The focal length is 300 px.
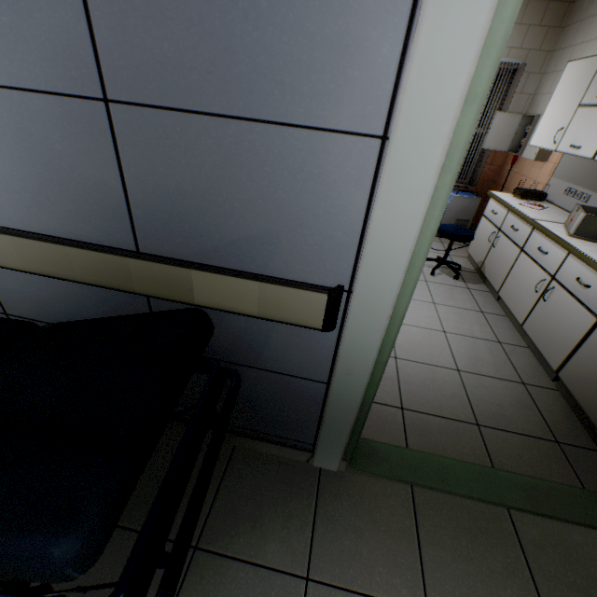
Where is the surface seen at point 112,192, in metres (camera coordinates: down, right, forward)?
(-0.37, -0.64, 1.03)

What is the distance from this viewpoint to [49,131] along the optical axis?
3.15 ft

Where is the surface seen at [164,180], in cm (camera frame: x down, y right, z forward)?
(-39, -44, 98)

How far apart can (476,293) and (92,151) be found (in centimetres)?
379

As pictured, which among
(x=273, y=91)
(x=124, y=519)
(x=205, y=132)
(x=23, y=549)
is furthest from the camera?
(x=124, y=519)

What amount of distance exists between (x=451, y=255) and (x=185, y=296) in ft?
14.1

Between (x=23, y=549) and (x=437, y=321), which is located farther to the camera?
(x=437, y=321)

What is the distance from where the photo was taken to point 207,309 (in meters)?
1.24

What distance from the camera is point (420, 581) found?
1.30 metres

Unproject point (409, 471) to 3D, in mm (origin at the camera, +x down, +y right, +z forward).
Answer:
(964, 615, 1662)

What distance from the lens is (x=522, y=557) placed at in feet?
4.62

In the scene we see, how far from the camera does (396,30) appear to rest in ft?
2.25

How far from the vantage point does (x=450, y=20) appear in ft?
2.10

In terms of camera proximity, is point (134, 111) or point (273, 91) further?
point (134, 111)

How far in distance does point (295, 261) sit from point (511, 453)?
1.90m

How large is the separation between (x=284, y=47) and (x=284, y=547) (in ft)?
6.06

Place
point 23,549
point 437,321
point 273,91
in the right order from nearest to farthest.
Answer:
point 23,549 → point 273,91 → point 437,321

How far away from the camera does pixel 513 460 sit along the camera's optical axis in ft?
5.95

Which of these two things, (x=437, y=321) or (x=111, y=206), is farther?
(x=437, y=321)

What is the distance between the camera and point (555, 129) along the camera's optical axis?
3.13 meters

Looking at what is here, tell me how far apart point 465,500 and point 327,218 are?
5.52 feet

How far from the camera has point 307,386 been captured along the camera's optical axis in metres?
1.38

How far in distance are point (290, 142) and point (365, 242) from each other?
1.20ft
